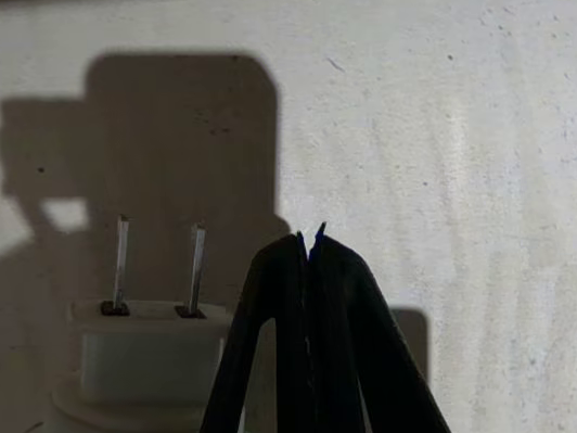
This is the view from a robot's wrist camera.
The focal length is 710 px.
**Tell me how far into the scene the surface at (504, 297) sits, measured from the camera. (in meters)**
0.197m

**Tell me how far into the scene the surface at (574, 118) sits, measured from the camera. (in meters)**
0.197m

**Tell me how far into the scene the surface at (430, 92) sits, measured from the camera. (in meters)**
0.193m

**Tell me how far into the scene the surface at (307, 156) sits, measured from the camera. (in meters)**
0.190m

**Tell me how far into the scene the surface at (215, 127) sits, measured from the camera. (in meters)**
0.187m

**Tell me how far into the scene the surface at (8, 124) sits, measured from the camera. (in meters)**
0.181m

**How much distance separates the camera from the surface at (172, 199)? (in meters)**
0.186m

